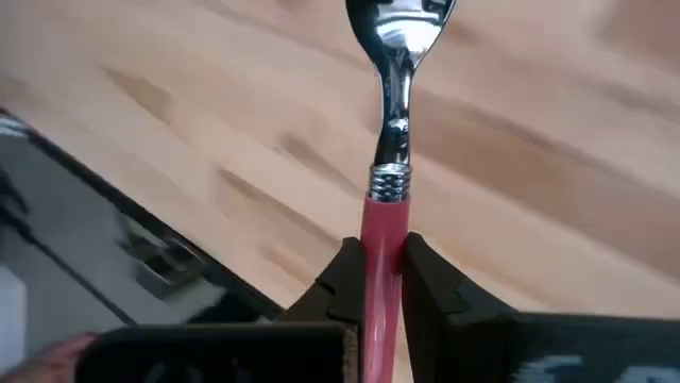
1. Which object has the greater depth, the pink-handled fork at pixel x=388, y=160 or the spot at x=548, y=299?
the spot at x=548, y=299
2. Which of the two, the spot at x=438, y=233 or the spot at x=388, y=312, is further from the camera?
the spot at x=438, y=233
3. How far from the camera would you say the spot at x=392, y=64 is? Report lengths in centimetres.
about 9.2 cm
